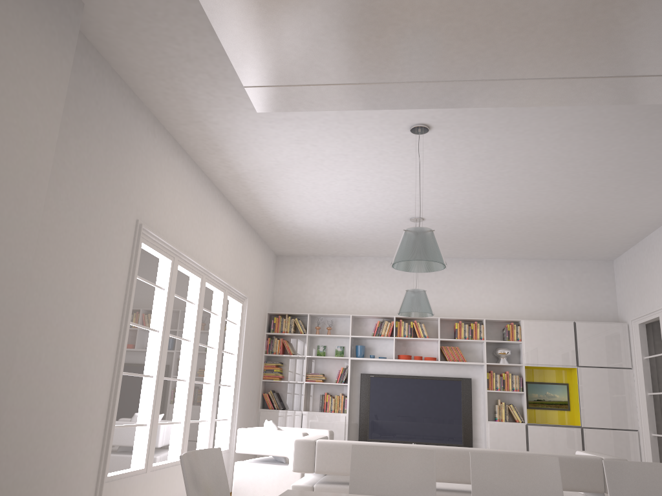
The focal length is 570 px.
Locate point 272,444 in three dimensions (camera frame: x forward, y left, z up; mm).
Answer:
(6096, 622, -2215)

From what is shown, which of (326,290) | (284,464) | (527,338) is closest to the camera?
(284,464)

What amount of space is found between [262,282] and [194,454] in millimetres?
6380

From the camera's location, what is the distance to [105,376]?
428cm

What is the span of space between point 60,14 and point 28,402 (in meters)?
2.31

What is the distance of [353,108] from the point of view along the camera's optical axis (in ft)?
14.4

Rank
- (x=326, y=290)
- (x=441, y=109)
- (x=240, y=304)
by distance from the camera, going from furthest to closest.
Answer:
(x=326, y=290) > (x=240, y=304) > (x=441, y=109)

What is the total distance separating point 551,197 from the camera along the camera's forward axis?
6476 mm

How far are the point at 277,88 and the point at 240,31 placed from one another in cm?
67

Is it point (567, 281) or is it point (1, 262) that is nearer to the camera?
point (1, 262)

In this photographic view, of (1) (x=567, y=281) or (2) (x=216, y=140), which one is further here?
(1) (x=567, y=281)

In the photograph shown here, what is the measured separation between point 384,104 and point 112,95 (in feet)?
6.75

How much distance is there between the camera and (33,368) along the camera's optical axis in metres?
3.46

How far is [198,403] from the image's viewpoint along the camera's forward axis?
630 cm

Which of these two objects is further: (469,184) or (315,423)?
(315,423)

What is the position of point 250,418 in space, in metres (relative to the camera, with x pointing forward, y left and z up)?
(8.18, 1.15, -2.60)

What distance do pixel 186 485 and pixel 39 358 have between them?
1.85 m

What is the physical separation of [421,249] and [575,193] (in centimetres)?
273

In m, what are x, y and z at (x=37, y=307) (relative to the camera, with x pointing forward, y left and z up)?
(3.49, 1.79, -0.44)

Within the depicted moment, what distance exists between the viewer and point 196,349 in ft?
20.0

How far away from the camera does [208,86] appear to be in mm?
4522

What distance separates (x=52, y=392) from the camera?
3.64 metres

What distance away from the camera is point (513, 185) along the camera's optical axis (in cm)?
618
